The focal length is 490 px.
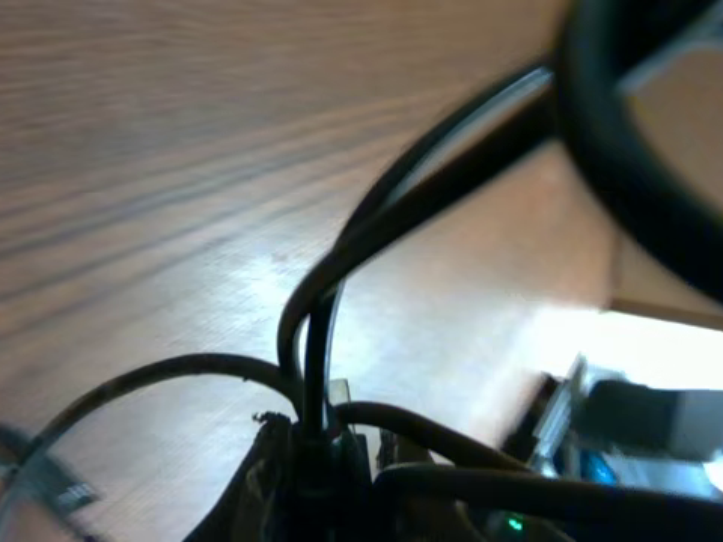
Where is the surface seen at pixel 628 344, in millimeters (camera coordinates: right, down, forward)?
(437, 120, 806)

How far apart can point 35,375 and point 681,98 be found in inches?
31.30

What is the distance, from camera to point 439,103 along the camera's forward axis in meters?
0.30

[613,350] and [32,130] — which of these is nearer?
[32,130]

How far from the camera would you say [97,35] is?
0.14 metres

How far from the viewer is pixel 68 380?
0.15 m

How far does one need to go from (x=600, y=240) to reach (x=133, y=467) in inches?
26.41

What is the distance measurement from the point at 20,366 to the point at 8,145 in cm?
6.1

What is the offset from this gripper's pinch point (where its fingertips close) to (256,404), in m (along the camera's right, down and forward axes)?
(-0.042, 0.023, 0.114)

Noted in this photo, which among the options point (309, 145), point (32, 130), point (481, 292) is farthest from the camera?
point (481, 292)

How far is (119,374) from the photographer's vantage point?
158mm

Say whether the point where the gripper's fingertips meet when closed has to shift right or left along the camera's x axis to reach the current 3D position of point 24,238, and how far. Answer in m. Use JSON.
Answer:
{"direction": "left", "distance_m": 0.090}

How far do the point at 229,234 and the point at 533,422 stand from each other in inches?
16.91

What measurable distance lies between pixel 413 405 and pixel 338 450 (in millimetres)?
243

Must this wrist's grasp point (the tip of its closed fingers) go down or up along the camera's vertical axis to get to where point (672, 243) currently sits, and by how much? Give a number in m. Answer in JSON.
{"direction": "up", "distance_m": 0.037}

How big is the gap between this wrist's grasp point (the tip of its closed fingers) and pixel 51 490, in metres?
0.11

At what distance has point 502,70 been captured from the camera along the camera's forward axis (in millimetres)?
364

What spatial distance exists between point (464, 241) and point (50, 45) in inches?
10.68

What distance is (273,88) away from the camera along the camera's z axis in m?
0.20

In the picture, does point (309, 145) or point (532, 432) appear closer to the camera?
point (309, 145)

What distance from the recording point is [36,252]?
0.14m

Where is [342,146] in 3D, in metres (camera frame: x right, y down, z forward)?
(-0.009, -0.059, 0.233)

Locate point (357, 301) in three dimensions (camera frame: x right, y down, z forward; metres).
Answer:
(-0.002, 0.016, 0.257)

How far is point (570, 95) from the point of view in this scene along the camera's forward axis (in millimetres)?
59

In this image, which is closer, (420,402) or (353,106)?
(353,106)

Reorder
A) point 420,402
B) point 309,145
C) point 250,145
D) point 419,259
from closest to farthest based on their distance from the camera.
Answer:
1. point 250,145
2. point 309,145
3. point 419,259
4. point 420,402

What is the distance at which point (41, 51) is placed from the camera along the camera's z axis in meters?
0.13
